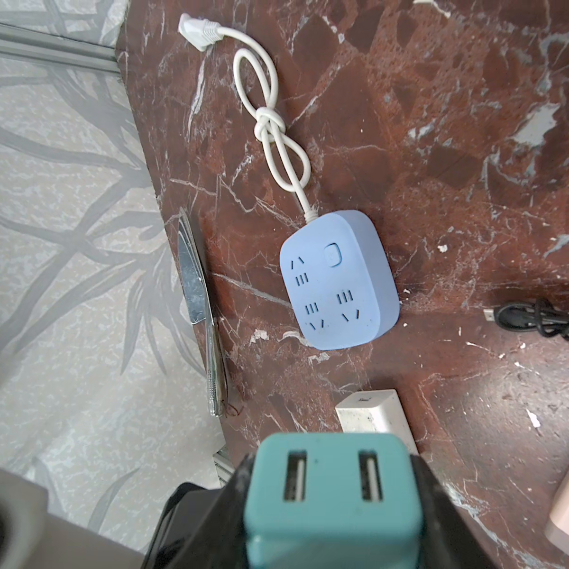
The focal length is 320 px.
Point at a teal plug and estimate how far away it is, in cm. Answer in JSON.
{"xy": [332, 504], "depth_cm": 7.3}
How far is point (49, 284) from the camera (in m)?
0.507
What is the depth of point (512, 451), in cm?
21.3
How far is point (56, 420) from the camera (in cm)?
49.8
